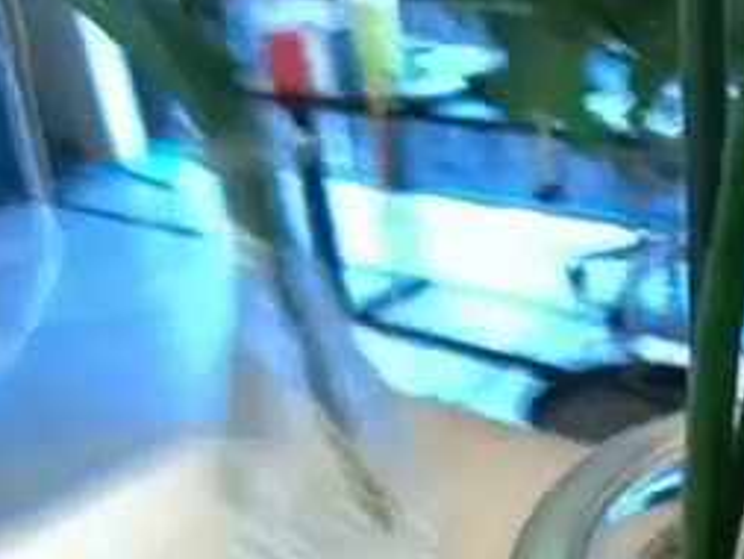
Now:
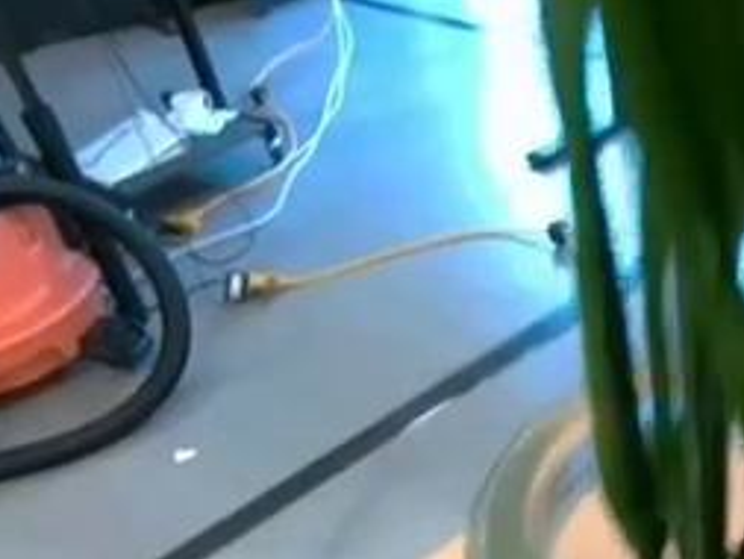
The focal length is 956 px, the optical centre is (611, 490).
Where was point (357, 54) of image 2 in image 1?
[71, 259]
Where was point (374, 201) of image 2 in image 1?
[78, 401]
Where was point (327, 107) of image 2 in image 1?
[30, 310]
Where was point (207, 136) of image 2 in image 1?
out of view
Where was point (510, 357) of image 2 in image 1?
hidden
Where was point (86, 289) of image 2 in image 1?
out of view
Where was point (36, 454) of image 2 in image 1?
out of view
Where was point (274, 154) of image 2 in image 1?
out of view
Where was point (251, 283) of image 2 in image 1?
out of view
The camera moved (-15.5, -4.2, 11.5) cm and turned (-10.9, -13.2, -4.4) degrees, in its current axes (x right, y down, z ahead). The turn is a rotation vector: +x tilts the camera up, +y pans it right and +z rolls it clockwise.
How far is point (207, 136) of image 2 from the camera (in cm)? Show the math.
Match in image 1: out of view, so can't triangulate
Depth ≈ 318.9 cm
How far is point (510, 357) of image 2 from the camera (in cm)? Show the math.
Match in image 1: hidden, so can't triangulate
Depth ≈ 225.8 cm
